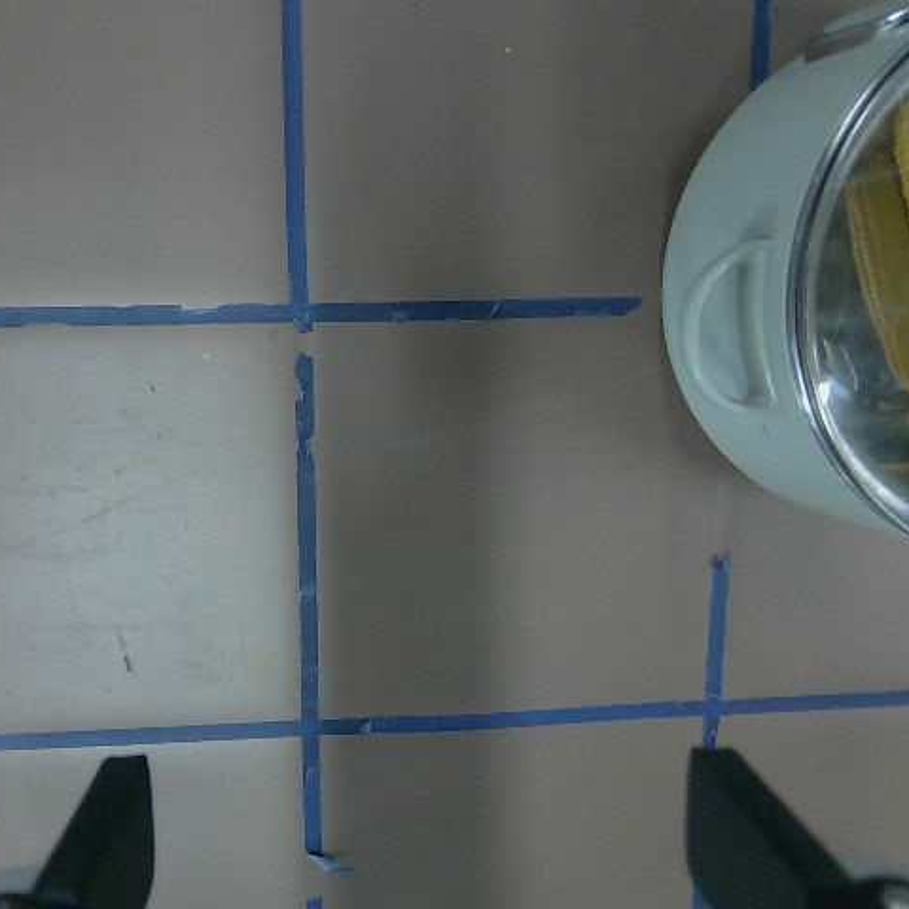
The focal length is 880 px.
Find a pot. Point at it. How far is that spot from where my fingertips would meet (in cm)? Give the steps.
Where the fingertips would meet: at (411, 771), depth ~ 16.0 cm
Pot: at (735, 343), depth ~ 38.1 cm
Forward = object depth - fingertip depth = 38.1 - 16.0 = 22.1 cm
Right of the fingertips ~ 15.7 cm
Down from the fingertips ~ -10.6 cm
Straight-line distance = sqrt(forward**2 + right**2 + down**2) = sqrt(22.1**2 + 15.7**2 + (-10.6)**2) = 29.1 cm
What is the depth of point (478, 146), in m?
0.452
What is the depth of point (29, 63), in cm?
43.0
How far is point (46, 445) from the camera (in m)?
0.466
